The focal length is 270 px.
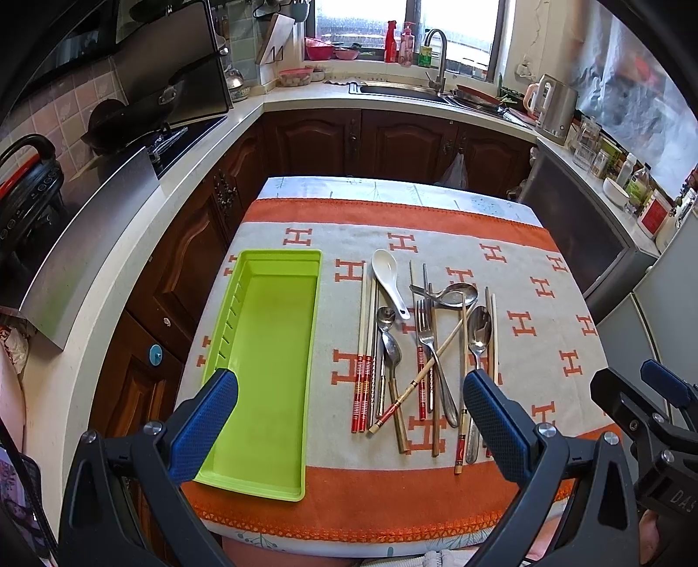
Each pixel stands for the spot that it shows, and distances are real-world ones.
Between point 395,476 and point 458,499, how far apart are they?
0.082 metres

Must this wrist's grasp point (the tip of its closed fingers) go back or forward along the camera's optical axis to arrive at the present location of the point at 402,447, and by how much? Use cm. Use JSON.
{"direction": "forward", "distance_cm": 12.2}

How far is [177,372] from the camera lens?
438mm

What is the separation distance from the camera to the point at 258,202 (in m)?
0.501

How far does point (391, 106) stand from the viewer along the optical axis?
755 mm

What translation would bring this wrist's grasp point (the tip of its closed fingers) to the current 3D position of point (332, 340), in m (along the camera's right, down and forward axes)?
(-0.018, 0.022, 0.202)

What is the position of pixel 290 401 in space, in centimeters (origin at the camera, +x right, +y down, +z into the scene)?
(-6.4, 12.0, 28.3)

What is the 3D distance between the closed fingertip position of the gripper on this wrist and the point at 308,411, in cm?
18.0

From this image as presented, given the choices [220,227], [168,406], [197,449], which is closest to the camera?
[197,449]

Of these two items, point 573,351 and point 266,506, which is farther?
point 573,351

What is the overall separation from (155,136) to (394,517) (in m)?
0.957

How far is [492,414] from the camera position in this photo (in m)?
0.081

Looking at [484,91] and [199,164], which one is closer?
[199,164]

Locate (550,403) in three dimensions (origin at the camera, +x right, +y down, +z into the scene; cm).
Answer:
(28.5, 15.2, 27.4)

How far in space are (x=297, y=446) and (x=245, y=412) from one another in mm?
71

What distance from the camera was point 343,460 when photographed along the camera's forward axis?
246 millimetres

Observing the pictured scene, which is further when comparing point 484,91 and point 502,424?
point 484,91

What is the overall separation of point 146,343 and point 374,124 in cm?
94.2

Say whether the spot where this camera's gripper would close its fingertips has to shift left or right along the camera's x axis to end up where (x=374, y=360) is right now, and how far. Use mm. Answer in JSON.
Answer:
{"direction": "right", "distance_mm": 33}

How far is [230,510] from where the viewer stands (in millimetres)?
200

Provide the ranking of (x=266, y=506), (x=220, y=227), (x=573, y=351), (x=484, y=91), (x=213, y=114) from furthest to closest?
(x=484, y=91), (x=213, y=114), (x=220, y=227), (x=573, y=351), (x=266, y=506)

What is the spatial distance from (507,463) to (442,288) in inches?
13.41

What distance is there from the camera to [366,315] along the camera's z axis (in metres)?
0.355

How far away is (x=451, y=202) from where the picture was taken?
1.758ft

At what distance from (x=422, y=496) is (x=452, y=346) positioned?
0.635 feet

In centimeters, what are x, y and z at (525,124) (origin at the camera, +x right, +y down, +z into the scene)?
(81.4, -78.2, 83.2)

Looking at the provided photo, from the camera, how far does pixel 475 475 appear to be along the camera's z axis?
230 millimetres
